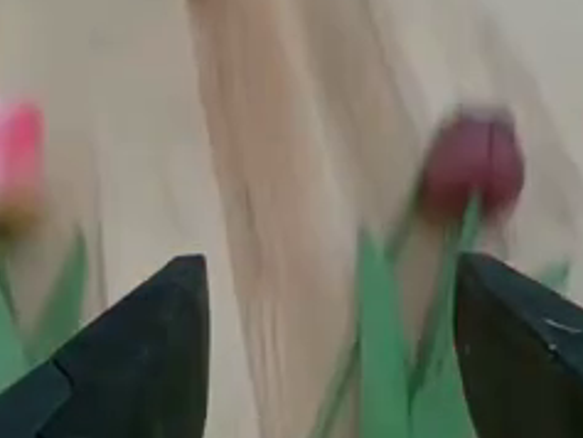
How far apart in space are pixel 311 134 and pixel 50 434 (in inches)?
10.07

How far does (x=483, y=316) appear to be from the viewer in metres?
0.096

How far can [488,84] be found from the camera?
32.2cm

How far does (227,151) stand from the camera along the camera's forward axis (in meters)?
0.307

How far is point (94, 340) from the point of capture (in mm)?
78

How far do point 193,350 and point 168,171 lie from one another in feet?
0.716

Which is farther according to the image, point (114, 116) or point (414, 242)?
point (114, 116)

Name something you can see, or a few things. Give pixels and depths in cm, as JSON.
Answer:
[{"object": "dark red tulip", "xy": [468, 166], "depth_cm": 27.8}]

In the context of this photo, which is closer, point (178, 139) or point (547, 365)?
point (547, 365)

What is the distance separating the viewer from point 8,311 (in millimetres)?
267

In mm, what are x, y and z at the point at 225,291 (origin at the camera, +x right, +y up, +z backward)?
(-23, -25, -276)

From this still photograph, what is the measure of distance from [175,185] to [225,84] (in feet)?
0.171

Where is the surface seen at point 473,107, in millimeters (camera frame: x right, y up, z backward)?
(72, 45, -316)

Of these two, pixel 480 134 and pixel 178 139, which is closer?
pixel 480 134

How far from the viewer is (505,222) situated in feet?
0.948

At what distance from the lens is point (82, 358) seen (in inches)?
2.93

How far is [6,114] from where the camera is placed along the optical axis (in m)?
0.272

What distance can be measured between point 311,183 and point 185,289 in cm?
21.0
